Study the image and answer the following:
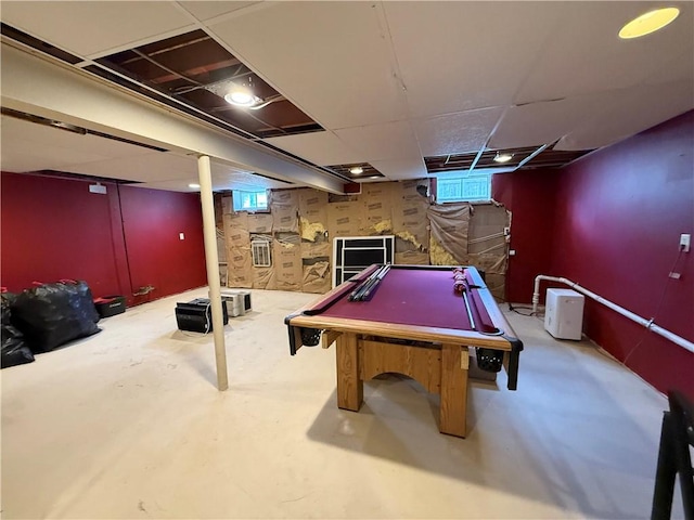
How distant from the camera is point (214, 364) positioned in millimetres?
2986

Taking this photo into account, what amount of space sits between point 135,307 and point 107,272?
742 mm

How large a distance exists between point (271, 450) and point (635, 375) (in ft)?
10.5

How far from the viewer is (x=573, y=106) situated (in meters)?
2.02

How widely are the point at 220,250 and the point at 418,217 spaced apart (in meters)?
4.55

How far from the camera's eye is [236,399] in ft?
7.89

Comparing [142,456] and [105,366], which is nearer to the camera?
[142,456]

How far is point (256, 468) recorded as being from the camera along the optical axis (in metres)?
1.72

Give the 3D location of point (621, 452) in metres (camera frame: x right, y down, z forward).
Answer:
(1.68, 1.18, 1.76)

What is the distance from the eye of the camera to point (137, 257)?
5.28m

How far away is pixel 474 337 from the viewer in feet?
5.15

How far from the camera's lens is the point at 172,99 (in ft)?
6.14

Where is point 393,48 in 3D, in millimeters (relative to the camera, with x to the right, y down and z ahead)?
(214, -985, 1333)

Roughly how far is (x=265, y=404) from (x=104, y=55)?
2.40m

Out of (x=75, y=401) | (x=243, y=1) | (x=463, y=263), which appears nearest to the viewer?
(x=243, y=1)

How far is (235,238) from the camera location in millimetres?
6496

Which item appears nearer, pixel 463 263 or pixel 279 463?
pixel 279 463

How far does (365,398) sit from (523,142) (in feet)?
9.50

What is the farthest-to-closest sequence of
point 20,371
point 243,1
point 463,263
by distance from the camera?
point 463,263 → point 20,371 → point 243,1

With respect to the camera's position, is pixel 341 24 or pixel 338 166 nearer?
pixel 341 24

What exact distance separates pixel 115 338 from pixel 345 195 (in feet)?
13.8

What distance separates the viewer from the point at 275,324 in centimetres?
414

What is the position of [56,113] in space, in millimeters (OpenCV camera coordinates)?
(-1513, -766, 1496)
